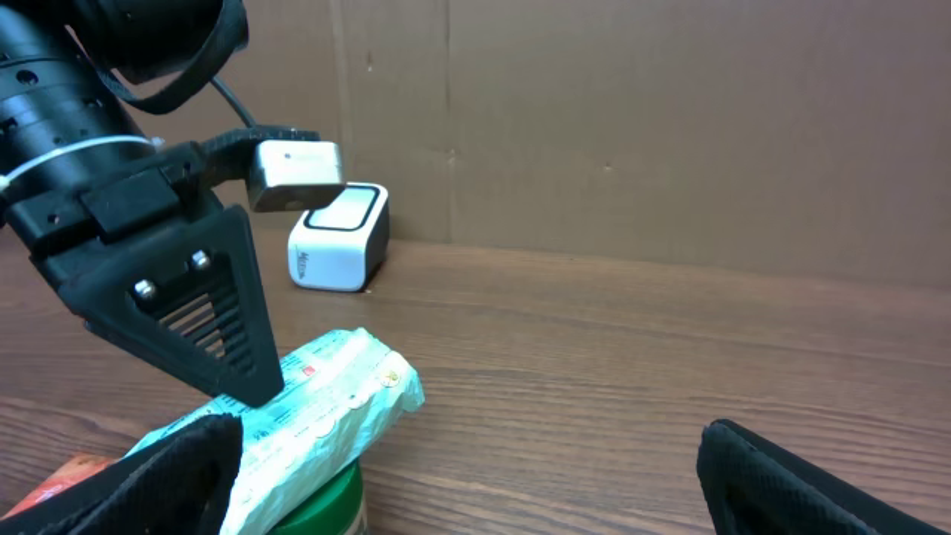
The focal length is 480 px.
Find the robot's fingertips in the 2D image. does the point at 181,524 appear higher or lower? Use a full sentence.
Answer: In the 2D image, the point at 181,524 appears lower than the robot's fingertips.
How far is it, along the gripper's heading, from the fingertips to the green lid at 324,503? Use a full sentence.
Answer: Projected onto the approach axis, the distance from the fingertips to the green lid at 324,503 comes to 2.4 in.
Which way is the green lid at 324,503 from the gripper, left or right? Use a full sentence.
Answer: With respect to the fingers, the green lid at 324,503 is located on the left.
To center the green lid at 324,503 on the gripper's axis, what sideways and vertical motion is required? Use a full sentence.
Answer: To center the green lid at 324,503 on the tool axis, the gripper moves 2.3 in to the left and 3.6 in down.
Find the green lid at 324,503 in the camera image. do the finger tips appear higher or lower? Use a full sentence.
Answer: In the camera image, the finger tips appear higher than the green lid at 324,503.
